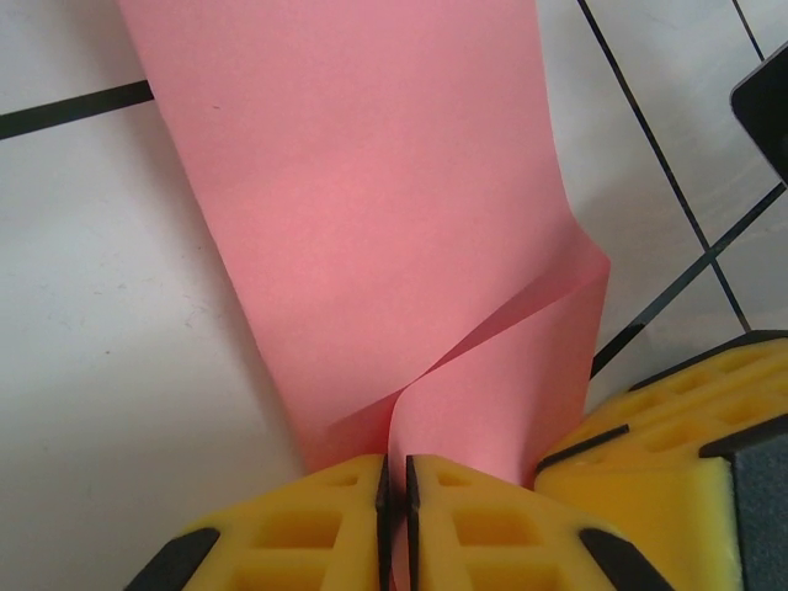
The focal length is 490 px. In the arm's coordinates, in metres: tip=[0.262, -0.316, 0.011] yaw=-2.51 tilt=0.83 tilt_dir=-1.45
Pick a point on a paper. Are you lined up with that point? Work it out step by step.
Paper: pixel (365, 140)
Where the gripper would land if it went straight down: (397, 475)
Error right in the image ≈ -0.009 m
Error up in the image ≈ 0.069 m
Image right, in the arm's axes = (cos(yaw), sin(yaw)) = (cos(-2.51), sin(-2.51)) = (-0.807, -0.590)
Image up, in the arm's axes = (-sin(yaw), cos(yaw)) = (0.590, -0.807)
Move = error right × image right + error up × image up = -0.009 × (-0.807, -0.590) + 0.069 × (0.590, -0.807) = (0.048, -0.050) m
Target = tip + move = (0.262, -0.316) + (0.048, -0.050) = (0.310, -0.366) m
Length of the move = √(0.048² + (-0.050)²) = 0.069 m
Lined up (within 0.02 m)? 0.069 ≥ 0.02, so no
